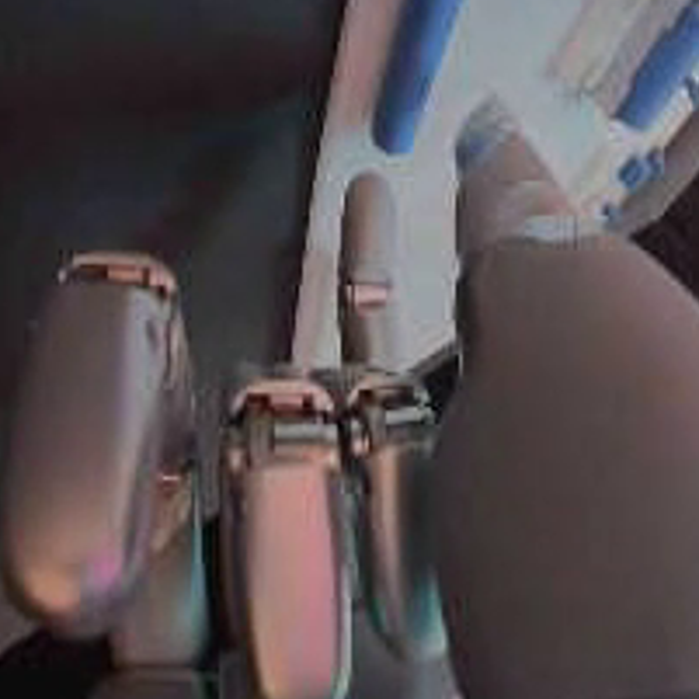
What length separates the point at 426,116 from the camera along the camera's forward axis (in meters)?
0.155

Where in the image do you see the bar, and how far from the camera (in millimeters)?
(419, 46), 105 millimeters

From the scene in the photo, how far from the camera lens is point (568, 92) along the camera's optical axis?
7.35 inches

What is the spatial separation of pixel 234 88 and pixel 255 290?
0.082 m

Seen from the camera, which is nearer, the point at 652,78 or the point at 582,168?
the point at 652,78

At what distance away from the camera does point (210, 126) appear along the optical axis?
0.116 metres

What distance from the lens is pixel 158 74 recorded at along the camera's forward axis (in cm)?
9.7

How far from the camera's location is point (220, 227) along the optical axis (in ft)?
0.486

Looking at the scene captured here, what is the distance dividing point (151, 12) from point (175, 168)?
0.128ft

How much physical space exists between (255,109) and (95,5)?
0.050 meters

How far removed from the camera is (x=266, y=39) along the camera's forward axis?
105mm

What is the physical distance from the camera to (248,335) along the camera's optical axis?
0.680ft

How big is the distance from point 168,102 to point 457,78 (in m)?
0.095

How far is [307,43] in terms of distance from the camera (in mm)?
112

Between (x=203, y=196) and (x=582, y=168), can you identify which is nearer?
(x=203, y=196)

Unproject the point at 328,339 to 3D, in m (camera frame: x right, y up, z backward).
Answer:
(-0.011, 0.004, -0.249)

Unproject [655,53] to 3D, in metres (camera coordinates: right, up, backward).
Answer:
(0.130, 0.105, -0.156)
